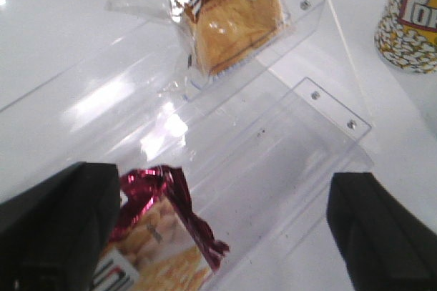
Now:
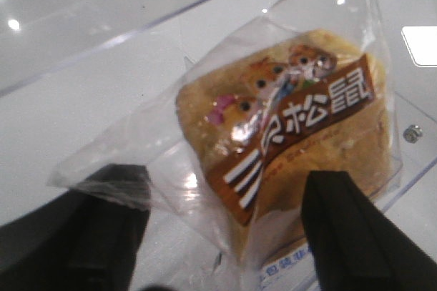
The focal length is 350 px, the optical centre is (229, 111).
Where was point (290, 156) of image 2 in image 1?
[219, 0]
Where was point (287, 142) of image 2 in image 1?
out of view
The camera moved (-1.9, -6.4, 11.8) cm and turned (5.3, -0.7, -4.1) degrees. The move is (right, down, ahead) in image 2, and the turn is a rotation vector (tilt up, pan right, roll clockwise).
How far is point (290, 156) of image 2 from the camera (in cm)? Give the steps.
Match in image 1: (219, 0)
Lens distortion: small
Without the rotation = (219, 0) rotated by (-5.3, 0.7, 4.1) degrees = (230, 34)
Parallax in y = 34 - 156 = -122 px
Pixels from centre = 34 - 111 = -77 px
Depth = (focal length * move down - pixels from centre * move ahead) / parallax = (350 * (-6.4) - (-77) * 11.8) / (-122) = (-2240 - (-908.6)) / (-122) = -1331.4 / (-122) = 10.9 cm
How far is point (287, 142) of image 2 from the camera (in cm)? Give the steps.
Match in image 1: out of view, so can't triangulate
Depth: about 11.1 cm
